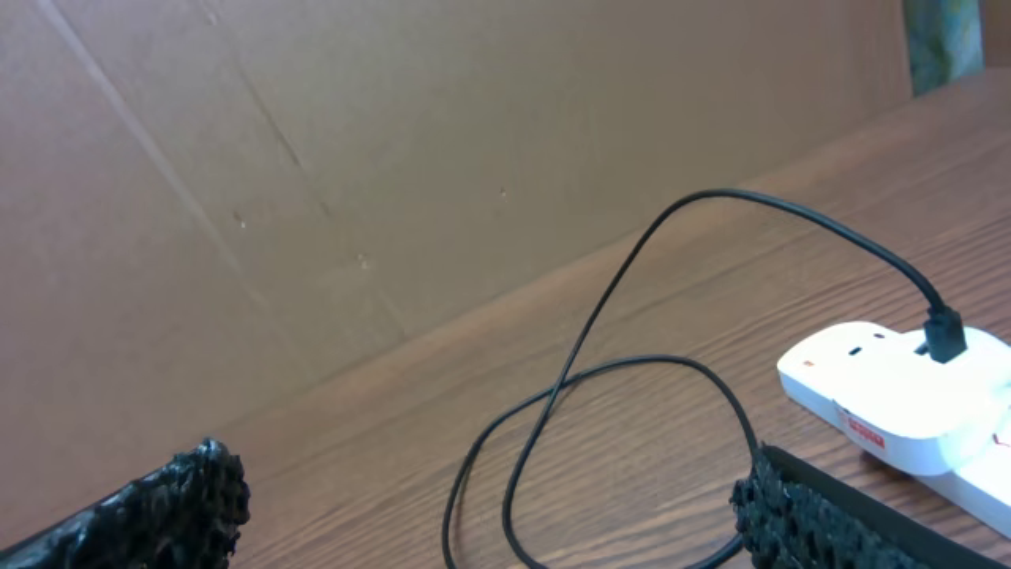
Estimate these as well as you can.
Suppose the lens faces north horizontally: is the black plug more to the east or west of the image centre?
1) east 2) west
-> 1) east
If you covered the left half of this photo with your hand, would most of the black plug still be visible?
1) no 2) yes
-> 2) yes
If you faced the camera, which of your ears, left or right, would be nearer to the white adapter?
1) left 2) right
-> 1) left
